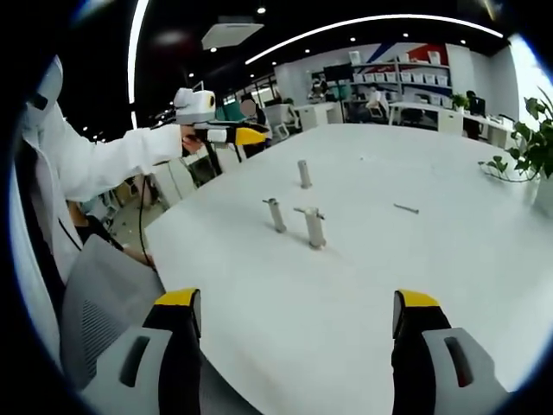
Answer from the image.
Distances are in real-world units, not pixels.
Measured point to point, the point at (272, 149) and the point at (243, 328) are 768mm apart.
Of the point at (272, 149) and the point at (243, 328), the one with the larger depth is the point at (272, 149).
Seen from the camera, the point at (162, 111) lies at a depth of 3831mm.
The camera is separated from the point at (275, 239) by 308mm.
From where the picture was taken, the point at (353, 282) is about 208mm away.
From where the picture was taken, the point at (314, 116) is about 3125mm away.
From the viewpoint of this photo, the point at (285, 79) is 4892mm away.
